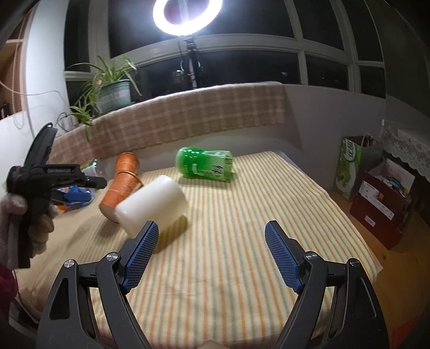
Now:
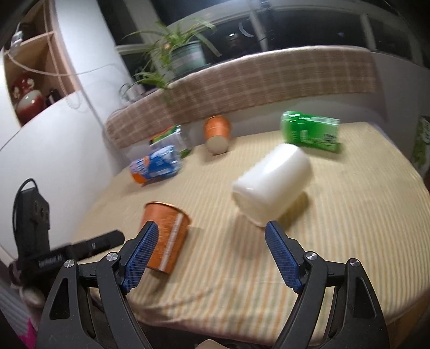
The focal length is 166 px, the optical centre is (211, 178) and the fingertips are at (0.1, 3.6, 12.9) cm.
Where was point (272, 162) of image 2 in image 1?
[146, 190]
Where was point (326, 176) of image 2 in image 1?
[211, 203]
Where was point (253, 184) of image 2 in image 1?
[127, 208]
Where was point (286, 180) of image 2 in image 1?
[154, 204]
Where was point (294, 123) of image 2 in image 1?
[186, 157]
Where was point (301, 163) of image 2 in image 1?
[172, 190]
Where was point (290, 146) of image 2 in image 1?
[164, 177]
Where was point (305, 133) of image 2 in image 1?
[195, 166]
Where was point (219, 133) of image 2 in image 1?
[125, 169]
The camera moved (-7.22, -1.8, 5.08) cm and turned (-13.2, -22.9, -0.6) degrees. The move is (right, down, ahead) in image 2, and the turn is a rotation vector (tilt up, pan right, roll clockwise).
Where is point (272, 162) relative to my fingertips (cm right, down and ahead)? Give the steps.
In image 1: (146, 190)
Lens distortion: too large to triangulate
Depth ≈ 18.8 cm
Right of the camera ≈ 7.3 cm
Down from the camera ≈ -2.0 cm
From the fingertips = (right, down, depth) - fingertips = (7.3, -2.0, 18.8) - (0.1, 3.6, 12.9) = (7.2, -5.6, 5.9) cm
Is that point where the fingertips would close? no
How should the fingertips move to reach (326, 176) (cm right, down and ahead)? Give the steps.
In image 1: (211, 203)
Lens distortion: too large to triangulate
Depth ≈ 21.9 cm
Right of the camera ≈ 18.4 cm
Down from the camera ≈ -0.3 cm
From the fingertips = (right, down, depth) - fingertips = (18.4, -0.3, 21.9) - (0.1, 3.6, 12.9) = (18.3, -3.9, 9.0) cm
Is that point where the fingertips would close? no
